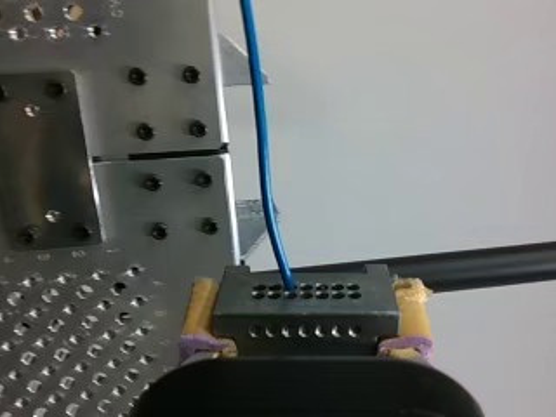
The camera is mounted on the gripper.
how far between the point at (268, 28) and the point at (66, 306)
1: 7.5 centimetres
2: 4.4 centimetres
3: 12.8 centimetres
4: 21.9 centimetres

4

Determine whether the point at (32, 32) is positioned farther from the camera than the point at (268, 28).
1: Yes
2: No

2

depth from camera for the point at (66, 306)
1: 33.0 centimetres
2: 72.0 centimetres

1

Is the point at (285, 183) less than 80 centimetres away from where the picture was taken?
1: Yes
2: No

1

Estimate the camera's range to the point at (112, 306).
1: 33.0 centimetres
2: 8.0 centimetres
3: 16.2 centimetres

1

